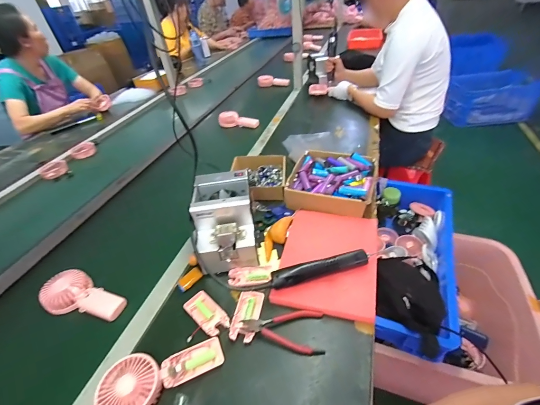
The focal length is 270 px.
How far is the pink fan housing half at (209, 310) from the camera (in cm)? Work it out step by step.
Edge pixels: (198, 292), (228, 327)
Physical span parallel to the image plane ≈ 9.1 cm
Apparent span = √((228 − 198)² + (327 − 292)²) = 46 px
Depth = focal length × physical span ÷ apparent span = 270 × 9.1 ÷ 46 = 53.4 cm
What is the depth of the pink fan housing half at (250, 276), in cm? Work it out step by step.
Edge pixels: (228, 277), (270, 275)
Physical span parallel to the image plane ≈ 9.1 cm
Apparent span = √((270 − 228)² + (277 − 275)²) = 42 px
Depth = focal length × physical span ÷ apparent span = 270 × 9.1 ÷ 42 = 58.5 cm
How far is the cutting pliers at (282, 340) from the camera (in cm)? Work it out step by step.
Edge pixels: (241, 321), (321, 317)
Physical span parallel to the image plane ≈ 14.6 cm
Apparent span = √((321 − 241)² + (321 − 317)²) = 80 px
Depth = focal length × physical span ÷ apparent span = 270 × 14.6 ÷ 80 = 49.3 cm
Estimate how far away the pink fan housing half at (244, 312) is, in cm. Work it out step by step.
Edge pixels: (258, 291), (243, 343)
Physical span parallel to the image plane ≈ 10.1 cm
Apparent span = √((258 − 243)² + (343 − 291)²) = 54 px
Depth = focal length × physical span ÷ apparent span = 270 × 10.1 ÷ 54 = 50.5 cm
